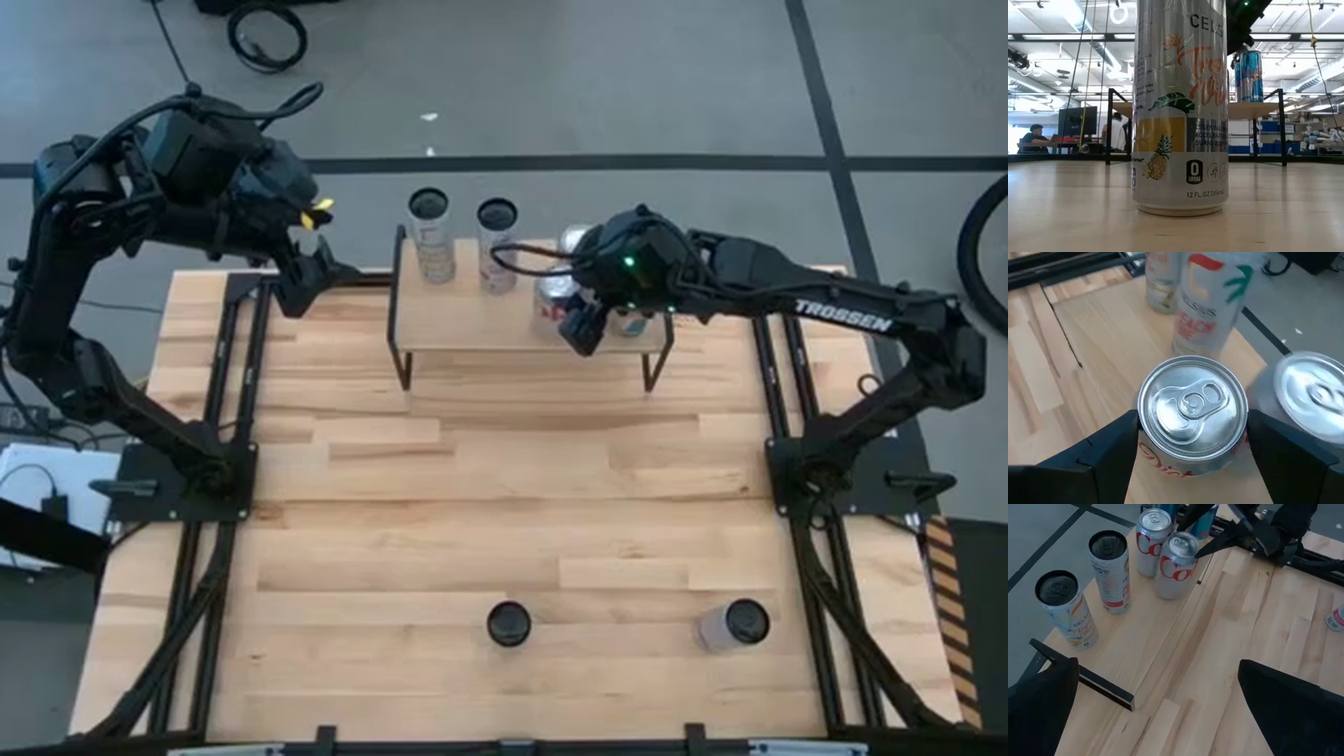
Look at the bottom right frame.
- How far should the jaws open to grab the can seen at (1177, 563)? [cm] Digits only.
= 6.2
